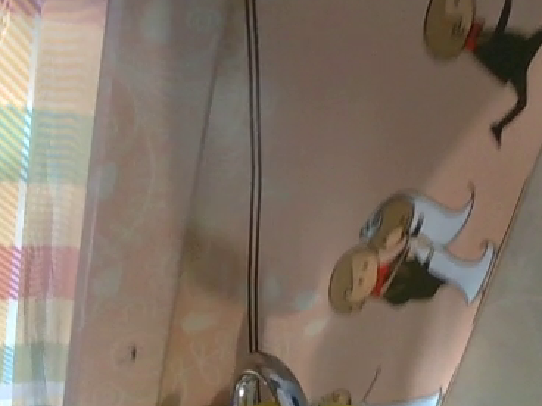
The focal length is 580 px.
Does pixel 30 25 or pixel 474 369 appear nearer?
pixel 474 369

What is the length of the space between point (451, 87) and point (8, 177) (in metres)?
0.559

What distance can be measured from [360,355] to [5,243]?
596 millimetres

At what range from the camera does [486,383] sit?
0.124 metres

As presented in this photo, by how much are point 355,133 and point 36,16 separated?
1.522 ft

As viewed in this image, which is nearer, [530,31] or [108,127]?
[108,127]

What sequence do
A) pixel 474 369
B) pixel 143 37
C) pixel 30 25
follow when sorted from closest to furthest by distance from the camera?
pixel 143 37 < pixel 474 369 < pixel 30 25

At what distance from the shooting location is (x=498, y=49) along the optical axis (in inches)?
3.91

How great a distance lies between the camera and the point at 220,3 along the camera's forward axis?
0.077 m

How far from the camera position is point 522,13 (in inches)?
3.88

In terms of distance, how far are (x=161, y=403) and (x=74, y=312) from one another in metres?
0.023

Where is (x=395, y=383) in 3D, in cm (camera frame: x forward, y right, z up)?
(12.1, 2.7, -3.9)

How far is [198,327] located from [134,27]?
4.7 centimetres

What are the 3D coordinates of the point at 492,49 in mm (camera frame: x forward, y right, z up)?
(99, 38, 27)

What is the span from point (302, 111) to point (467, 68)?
3.2 centimetres

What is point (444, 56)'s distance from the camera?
95mm

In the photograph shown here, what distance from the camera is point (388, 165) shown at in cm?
9.9

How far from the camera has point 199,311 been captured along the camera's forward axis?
0.306 feet

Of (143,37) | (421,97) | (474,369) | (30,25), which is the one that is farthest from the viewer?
(30,25)

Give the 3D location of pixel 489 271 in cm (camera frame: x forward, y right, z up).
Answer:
(12.2, 4.7, -1.5)

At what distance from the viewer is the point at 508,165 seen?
11.1 centimetres

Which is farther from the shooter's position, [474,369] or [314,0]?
[474,369]

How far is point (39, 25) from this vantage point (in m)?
0.489
